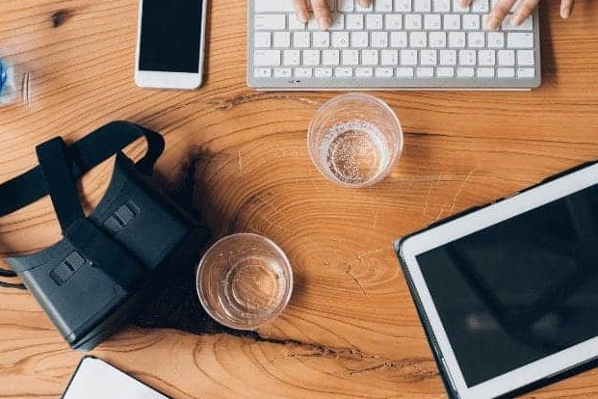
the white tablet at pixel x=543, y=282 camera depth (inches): 31
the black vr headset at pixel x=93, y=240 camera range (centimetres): 75
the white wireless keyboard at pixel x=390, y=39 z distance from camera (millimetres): 818
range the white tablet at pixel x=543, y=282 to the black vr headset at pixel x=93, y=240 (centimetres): 41
